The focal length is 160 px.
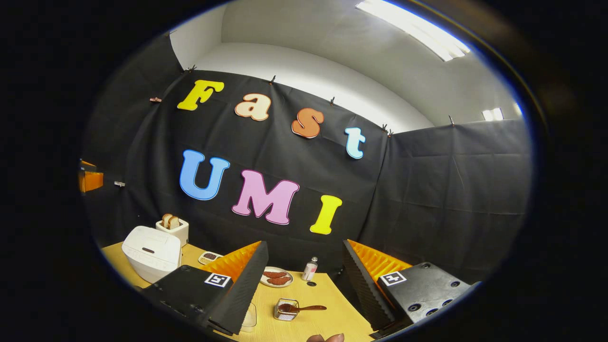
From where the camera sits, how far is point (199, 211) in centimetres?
78.6

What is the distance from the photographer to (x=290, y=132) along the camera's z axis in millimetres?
1036

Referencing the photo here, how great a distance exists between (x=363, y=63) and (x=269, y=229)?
2498mm

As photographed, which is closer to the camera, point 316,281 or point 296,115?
point 316,281

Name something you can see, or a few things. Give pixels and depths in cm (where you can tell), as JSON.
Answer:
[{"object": "small dish", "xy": [209, 257], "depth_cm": 60.7}, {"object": "clear container", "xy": [249, 318]}, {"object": "mesh chopstick holder", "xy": [286, 310]}]

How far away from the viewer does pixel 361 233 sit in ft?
3.54

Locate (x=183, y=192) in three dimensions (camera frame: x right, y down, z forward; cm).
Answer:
(-79.1, 13.7, 75.7)

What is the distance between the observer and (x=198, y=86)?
787 mm

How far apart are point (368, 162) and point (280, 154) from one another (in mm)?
742

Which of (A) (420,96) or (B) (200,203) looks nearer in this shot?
(B) (200,203)

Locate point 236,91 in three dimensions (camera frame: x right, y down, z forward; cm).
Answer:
(-51.6, -70.3, 91.1)

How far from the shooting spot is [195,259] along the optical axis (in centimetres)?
52.9

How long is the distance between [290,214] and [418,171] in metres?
0.98

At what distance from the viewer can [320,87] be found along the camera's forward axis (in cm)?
125.9

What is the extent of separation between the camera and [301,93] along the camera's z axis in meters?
1.11

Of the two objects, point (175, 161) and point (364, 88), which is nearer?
point (175, 161)

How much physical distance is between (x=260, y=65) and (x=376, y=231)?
188.6 cm

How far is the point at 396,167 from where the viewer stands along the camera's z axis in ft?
3.62
